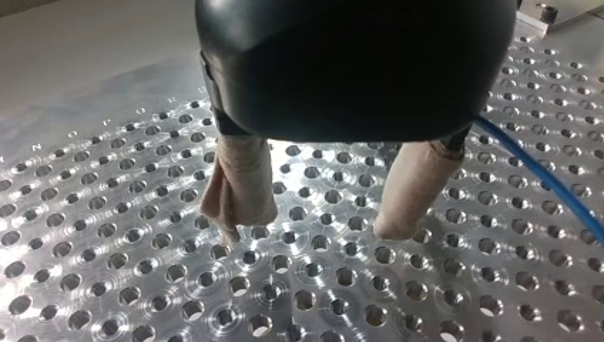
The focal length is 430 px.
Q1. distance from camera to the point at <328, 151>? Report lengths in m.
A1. About 0.234m.

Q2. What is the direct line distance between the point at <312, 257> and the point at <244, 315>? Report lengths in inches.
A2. About 1.5in.

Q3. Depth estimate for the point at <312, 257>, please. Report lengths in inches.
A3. About 7.4in.

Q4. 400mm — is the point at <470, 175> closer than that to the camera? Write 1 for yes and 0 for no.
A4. 1

